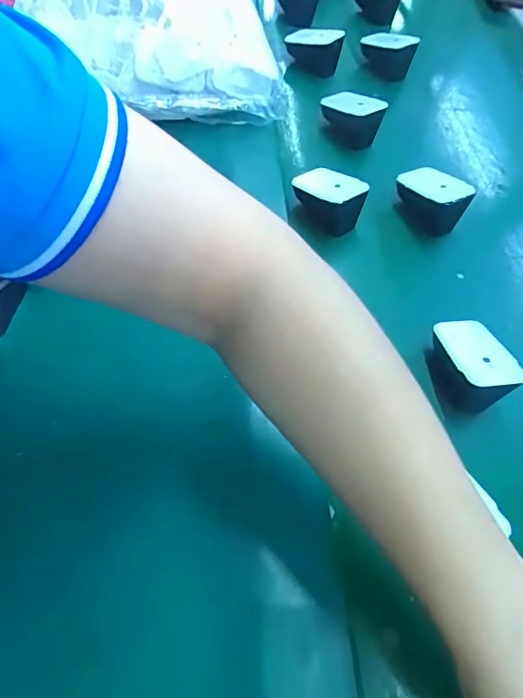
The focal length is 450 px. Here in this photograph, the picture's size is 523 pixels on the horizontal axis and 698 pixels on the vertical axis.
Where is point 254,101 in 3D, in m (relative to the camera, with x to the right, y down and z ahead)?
(-0.007, -0.258, 0.469)

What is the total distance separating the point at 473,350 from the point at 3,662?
1.187ft

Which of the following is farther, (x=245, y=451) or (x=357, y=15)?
(x=357, y=15)

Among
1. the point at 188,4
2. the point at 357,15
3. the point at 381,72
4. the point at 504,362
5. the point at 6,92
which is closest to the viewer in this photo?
the point at 6,92

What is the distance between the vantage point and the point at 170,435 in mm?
308

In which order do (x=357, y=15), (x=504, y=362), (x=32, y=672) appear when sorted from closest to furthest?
(x=32, y=672), (x=504, y=362), (x=357, y=15)

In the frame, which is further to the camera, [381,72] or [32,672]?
[381,72]

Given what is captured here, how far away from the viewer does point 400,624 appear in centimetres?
26.7

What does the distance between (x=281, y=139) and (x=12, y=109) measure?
0.440m

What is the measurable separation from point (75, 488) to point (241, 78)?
42.0 cm

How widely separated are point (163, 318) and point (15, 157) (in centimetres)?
9.7

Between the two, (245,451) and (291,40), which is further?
(291,40)

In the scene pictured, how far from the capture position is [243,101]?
0.465 metres

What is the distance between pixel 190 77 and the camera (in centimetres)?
45.0

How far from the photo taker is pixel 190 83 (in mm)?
458

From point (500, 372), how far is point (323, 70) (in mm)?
461

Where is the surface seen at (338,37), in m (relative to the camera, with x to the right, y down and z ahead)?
(0.094, -0.380, 0.548)

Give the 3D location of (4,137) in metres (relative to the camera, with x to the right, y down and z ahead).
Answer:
(-0.074, -0.061, 0.128)

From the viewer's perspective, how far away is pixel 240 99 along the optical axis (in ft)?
1.520

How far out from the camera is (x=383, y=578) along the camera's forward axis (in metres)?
0.277

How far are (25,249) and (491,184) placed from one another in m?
0.487

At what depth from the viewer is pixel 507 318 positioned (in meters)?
0.392

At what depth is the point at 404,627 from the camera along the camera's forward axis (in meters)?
0.267
